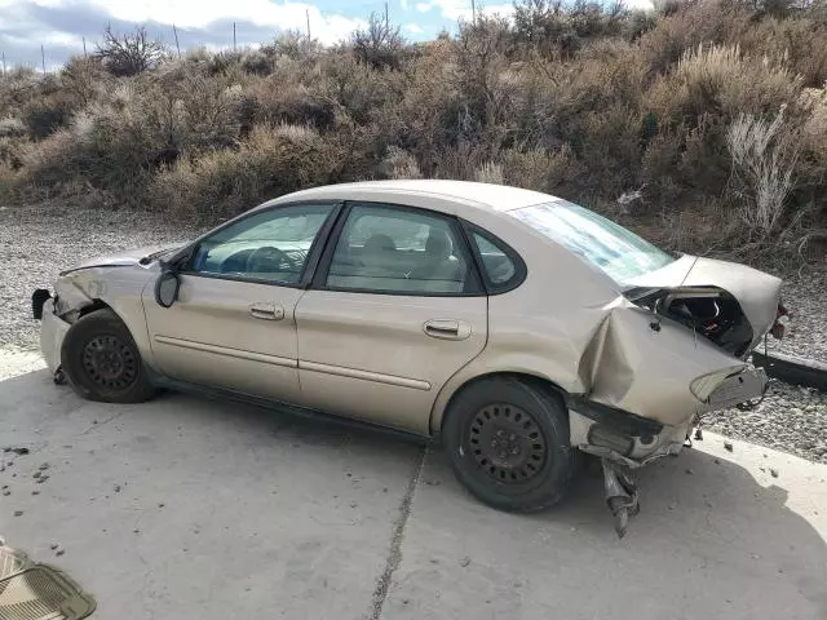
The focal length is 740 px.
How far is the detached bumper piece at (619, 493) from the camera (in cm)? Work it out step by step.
Edge pixels: (608, 458), (621, 538)
Real size: about 36.3 cm
Size in the image = sqrt((621 - 608)^2 + (538 - 458)^2) = 81 px
Distance = focal length * real size / size in the image = 740 * 36.3 / 81 = 331.6 cm
